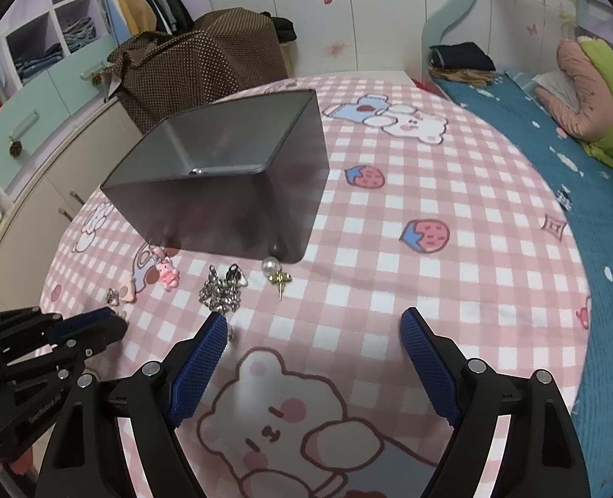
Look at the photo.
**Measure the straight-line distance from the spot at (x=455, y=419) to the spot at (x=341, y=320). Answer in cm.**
around 8 cm

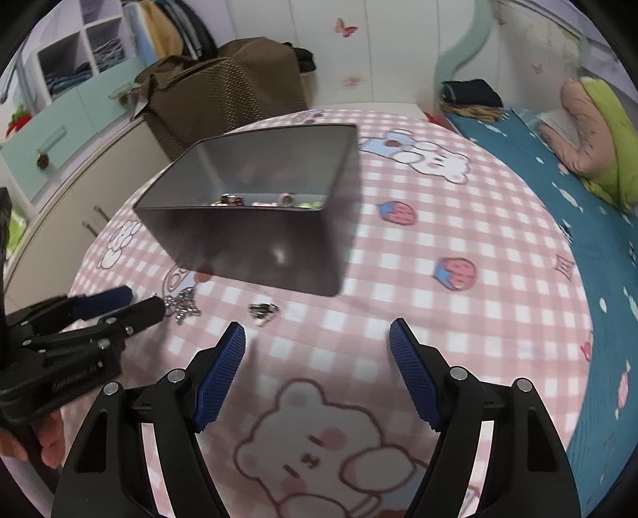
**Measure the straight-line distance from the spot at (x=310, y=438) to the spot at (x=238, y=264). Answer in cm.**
around 11 cm

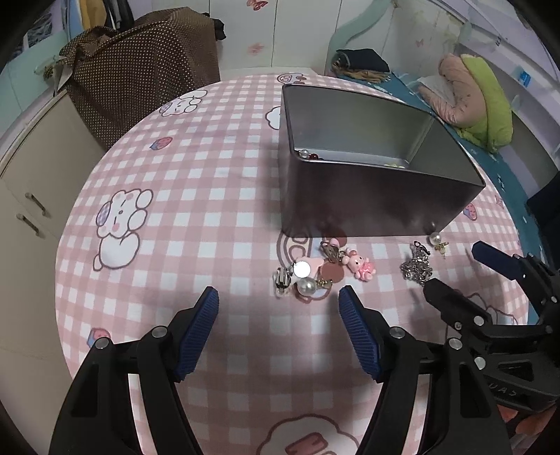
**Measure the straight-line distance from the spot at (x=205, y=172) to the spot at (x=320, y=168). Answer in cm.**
around 12 cm

